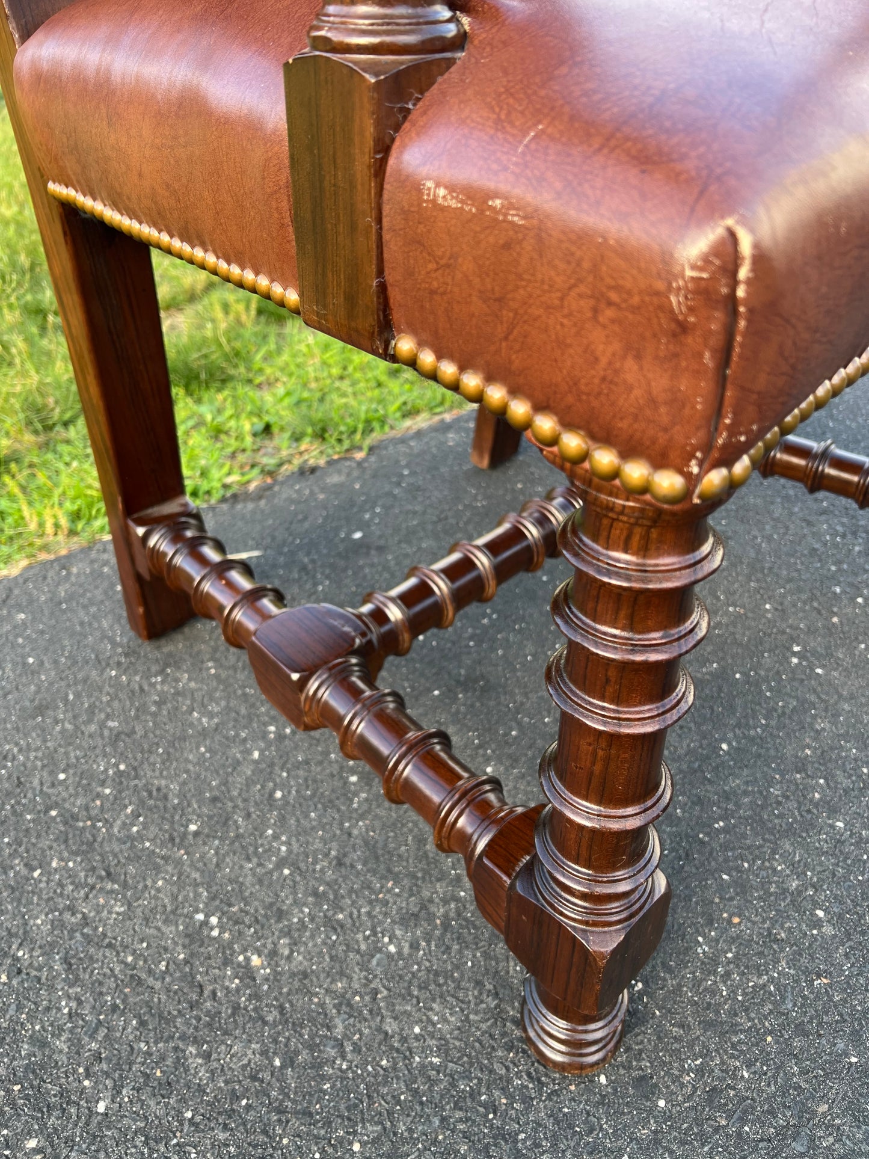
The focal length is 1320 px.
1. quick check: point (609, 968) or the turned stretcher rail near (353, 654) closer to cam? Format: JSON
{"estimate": "point (609, 968)"}
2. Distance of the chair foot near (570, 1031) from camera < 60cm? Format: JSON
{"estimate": false}
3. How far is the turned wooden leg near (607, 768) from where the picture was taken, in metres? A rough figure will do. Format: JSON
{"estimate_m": 0.70}
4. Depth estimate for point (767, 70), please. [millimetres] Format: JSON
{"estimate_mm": 563}
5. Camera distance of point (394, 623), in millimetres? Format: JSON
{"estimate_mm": 973}
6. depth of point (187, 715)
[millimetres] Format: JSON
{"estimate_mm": 1073}
